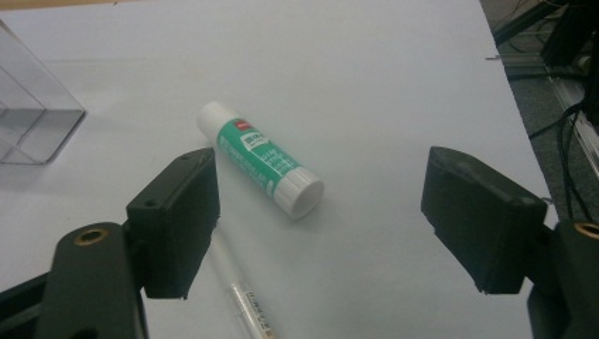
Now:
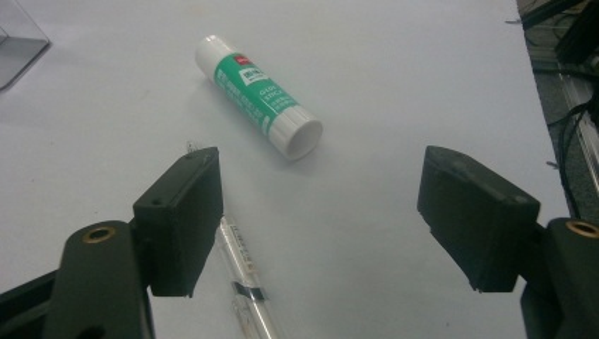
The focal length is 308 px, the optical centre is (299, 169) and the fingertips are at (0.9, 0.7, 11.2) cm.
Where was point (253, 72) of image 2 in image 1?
[254, 137]
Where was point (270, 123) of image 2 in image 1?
[274, 187]
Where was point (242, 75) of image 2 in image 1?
[243, 141]
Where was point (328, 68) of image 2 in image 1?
[323, 120]
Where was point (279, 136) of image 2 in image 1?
[284, 199]
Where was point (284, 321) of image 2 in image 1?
out of view
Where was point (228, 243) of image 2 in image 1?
[246, 311]
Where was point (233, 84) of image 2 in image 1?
[236, 149]
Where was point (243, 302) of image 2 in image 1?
out of view
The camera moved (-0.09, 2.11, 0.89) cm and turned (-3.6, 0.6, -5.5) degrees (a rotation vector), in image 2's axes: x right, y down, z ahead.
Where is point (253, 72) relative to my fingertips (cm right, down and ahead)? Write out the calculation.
In image 1: (254, 137)
Lens distortion: small
Corrected for the turn = (254, 137) rotated by (3.6, -0.6, 5.5) degrees = (255, 113)
Disparity in y = 113 - 72 = 41 px
Pixels from centre = 113 - 169 = -56 px
Depth = (focal length * move down - pixels from centre * move ahead) / disparity = (308 * 2.11 - (-56) * 0.89) / 41 = (649.88 - (-49.84)) / 41 = 699.72 / 41 = 17.1 cm
Right of the camera = (x - centre x) * depth / focal length = (253 - 299) * 17.1 / 308 = -2.6 cm
Down from the camera = (y - centre y) * depth / focal length = (72 - 169) * 17.1 / 308 = -5.4 cm
From the fingertips = (right, down, depth) - fingertips = (-2.6, -5.4, 17.1) - (0.9, 0.7, 11.2) = (-3.5, -6.1, 5.9) cm
Between the fingers? no
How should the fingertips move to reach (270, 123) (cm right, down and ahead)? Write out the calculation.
In image 1: (274, 187)
Lens distortion: small
Corrected for the turn = (274, 187) rotated by (3.6, -0.6, 5.5) degrees = (270, 165)
Disparity in y = 165 - 123 = 42 px
Pixels from centre = 165 - 169 = -4 px
Depth = (focal length * move down - pixels from centre * move ahead) / disparity = (308 * 2.11 - (-4) * 0.89) / 42 = (649.88 - (-3.56)) / 42 = 653.44 / 42 = 15.6 cm
Right of the camera = (x - centre x) * depth / focal length = (270 - 299) * 15.6 / 308 = -1.5 cm
Down from the camera = (y - centre y) * depth / focal length = (123 - 169) * 15.6 / 308 = -2.3 cm
From the fingertips = (right, down, depth) - fingertips = (-1.5, -2.3, 15.6) - (0.9, 0.7, 11.2) = (-2.4, -3.0, 4.4) cm
Between the fingers? no
